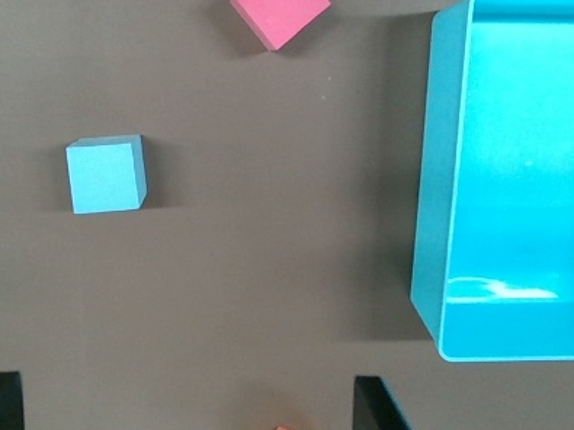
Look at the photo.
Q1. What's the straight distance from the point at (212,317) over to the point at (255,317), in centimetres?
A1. Looks like 4.4 centimetres.

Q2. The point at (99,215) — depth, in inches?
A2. Depth: 21.5 inches.

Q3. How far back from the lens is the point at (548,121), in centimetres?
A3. Estimated at 58.2 centimetres.

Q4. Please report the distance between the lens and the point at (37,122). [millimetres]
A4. Its depth is about 515 millimetres.

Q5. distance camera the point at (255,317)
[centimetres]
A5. Somewhere near 59.9 centimetres.

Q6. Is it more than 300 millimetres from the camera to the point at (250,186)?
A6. yep

